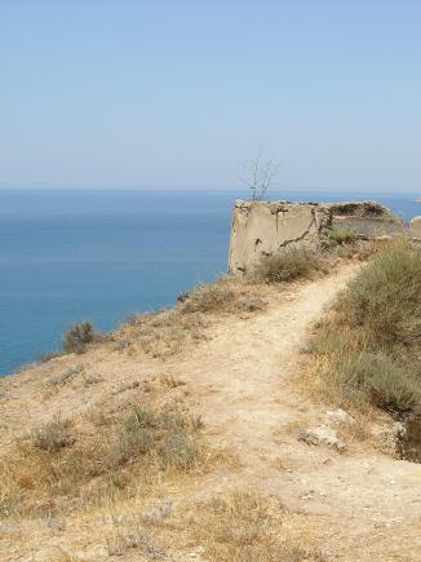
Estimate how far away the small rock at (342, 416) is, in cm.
739.5
